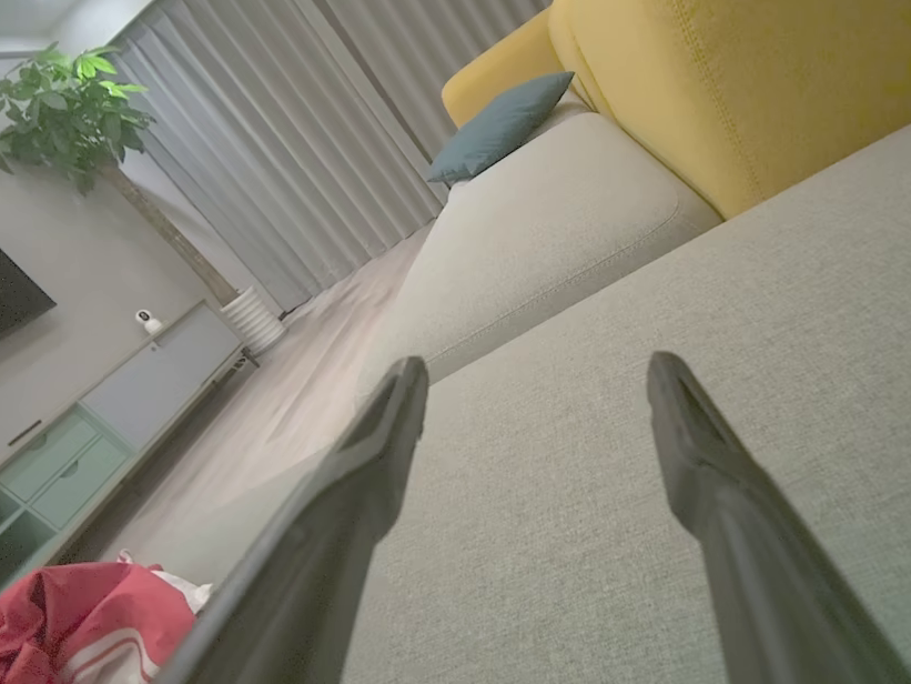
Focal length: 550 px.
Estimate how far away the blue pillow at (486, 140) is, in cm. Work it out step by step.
Physical span: about 52.6 cm
Edge pixels: (440, 181), (564, 72)
Span in the image = sqrt((564 - 440)^2 + (181 - 72)^2) = 165 px
Depth = focal length * physical span / span in the image = 550 * 52.6 / 165 = 175.3 cm
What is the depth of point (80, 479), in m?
2.07
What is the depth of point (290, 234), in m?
3.99
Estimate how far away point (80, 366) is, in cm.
264.0
